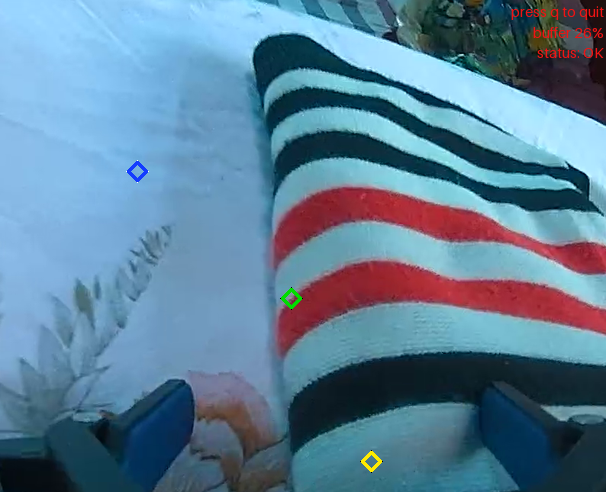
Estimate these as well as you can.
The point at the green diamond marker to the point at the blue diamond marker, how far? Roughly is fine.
9 cm.

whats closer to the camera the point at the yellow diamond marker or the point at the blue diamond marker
The point at the yellow diamond marker.

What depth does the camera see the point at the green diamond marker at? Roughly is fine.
19 cm.

